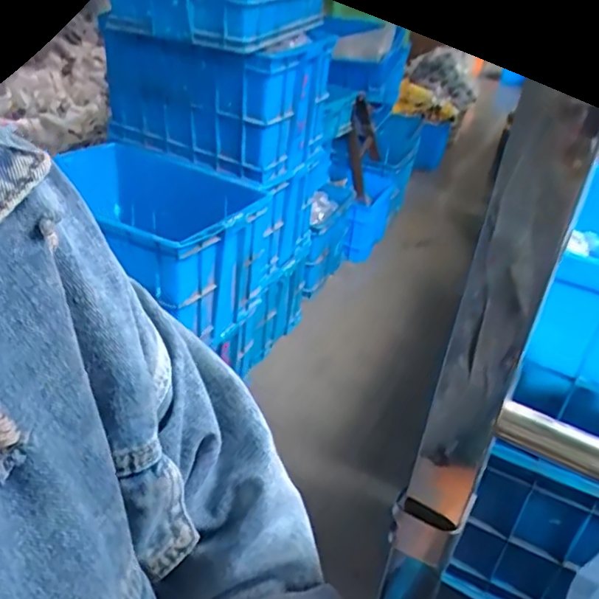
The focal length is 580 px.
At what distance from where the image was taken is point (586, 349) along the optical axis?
970 millimetres

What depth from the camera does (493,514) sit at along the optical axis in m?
1.06

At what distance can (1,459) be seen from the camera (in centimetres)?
18.2

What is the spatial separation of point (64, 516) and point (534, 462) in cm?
90.9

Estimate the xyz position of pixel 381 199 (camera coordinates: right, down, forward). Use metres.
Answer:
(0.294, -0.361, 2.102)

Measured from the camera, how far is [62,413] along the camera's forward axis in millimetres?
210

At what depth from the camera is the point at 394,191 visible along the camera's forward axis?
6.914 feet

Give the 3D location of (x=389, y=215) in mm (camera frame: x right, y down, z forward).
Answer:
(337, -315, 2190)

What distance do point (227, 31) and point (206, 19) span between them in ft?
0.17

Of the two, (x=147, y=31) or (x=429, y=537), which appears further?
(x=147, y=31)

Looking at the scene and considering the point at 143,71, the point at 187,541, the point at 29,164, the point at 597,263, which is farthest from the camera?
the point at 143,71

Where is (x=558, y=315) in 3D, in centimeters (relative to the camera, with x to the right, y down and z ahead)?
(40.9, 2.5, 91.9)

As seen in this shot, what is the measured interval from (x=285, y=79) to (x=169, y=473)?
116.6 centimetres

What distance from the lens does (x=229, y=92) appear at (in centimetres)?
129.5

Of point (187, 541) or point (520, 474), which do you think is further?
point (520, 474)

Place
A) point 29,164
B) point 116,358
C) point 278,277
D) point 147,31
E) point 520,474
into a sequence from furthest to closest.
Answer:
point 278,277 → point 147,31 → point 520,474 → point 116,358 → point 29,164

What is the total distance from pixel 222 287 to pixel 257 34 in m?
0.61

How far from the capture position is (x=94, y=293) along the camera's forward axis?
246 millimetres

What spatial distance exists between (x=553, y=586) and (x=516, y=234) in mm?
944

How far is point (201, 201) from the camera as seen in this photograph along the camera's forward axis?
1.56 m

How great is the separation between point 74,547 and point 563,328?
916 mm

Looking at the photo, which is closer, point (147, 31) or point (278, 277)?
point (147, 31)

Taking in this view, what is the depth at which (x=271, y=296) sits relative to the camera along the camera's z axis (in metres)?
1.93
